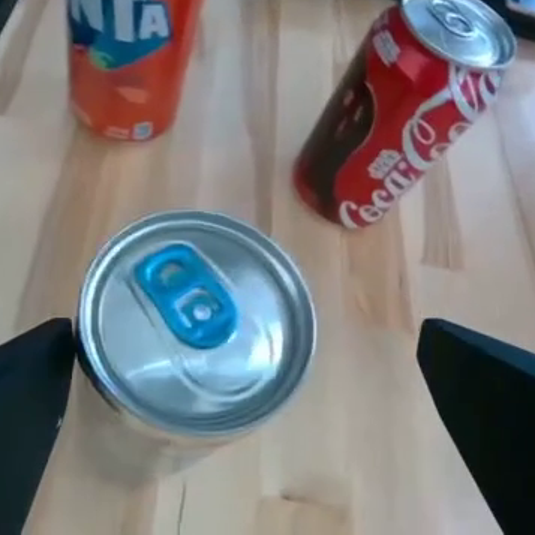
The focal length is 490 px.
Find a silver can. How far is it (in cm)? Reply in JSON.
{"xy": [192, 333], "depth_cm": 10.3}
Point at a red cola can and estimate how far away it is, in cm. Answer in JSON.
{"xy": [405, 123], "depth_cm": 22.0}
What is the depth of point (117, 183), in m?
0.28
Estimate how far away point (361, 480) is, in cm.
23.0
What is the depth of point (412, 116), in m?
0.22
